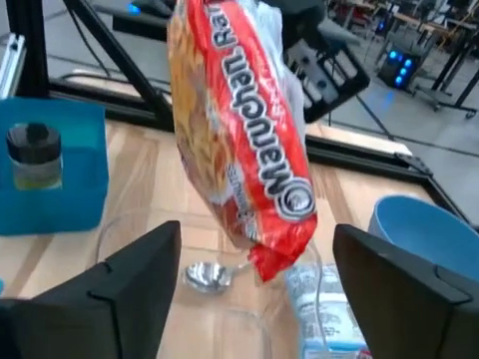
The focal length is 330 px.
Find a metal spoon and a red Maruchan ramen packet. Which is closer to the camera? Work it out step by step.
Metal spoon: pixel (207, 275), depth ≈ 33.0 cm
Red Maruchan ramen packet: pixel (244, 163), depth ≈ 10.7 cm
Depths: 10.7 < 33.0
Closer to the camera: red Maruchan ramen packet
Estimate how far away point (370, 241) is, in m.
0.086
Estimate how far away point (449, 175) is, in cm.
289.7
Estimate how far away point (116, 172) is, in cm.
45.3
